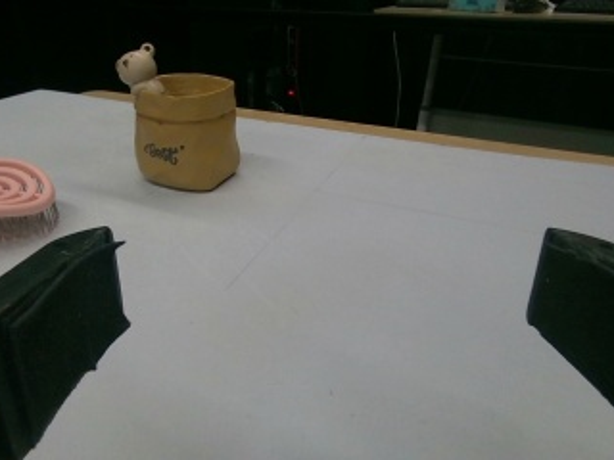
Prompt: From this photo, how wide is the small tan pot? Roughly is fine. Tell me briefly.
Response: Approximately 8 cm.

